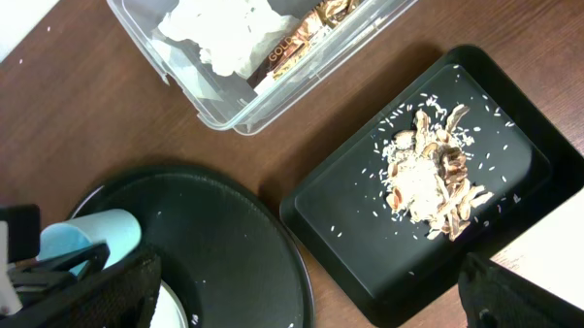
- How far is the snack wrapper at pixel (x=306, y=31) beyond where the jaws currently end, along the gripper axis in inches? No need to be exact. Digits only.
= 11
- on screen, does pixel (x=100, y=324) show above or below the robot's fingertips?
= below
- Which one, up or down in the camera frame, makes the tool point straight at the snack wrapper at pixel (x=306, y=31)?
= up
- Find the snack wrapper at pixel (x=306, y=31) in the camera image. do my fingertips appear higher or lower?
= lower
